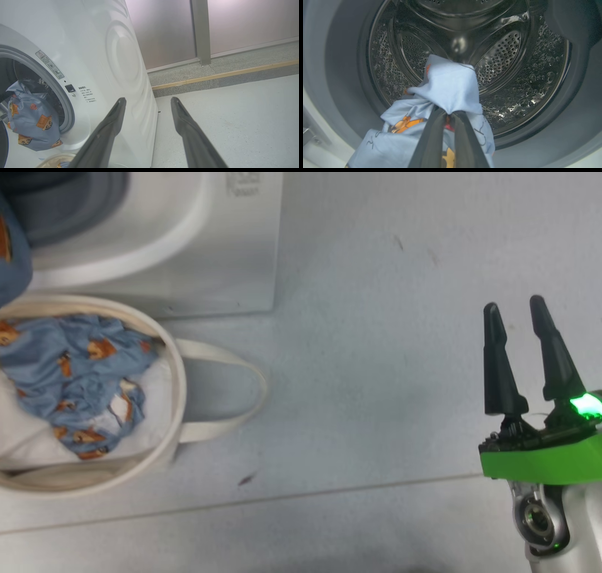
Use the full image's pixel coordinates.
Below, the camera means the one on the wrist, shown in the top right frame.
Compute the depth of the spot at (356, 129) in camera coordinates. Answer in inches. Close to 6.3 in.
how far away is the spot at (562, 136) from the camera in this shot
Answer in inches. Somewhere near 5.7 in.
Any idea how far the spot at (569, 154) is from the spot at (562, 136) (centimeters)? Roughly 2.2 cm in a straight line.
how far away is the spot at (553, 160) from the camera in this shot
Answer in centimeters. Its depth is about 14.6 cm.
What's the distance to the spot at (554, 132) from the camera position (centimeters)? It's roughly 15.8 cm from the lens.
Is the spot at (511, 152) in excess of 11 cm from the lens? yep
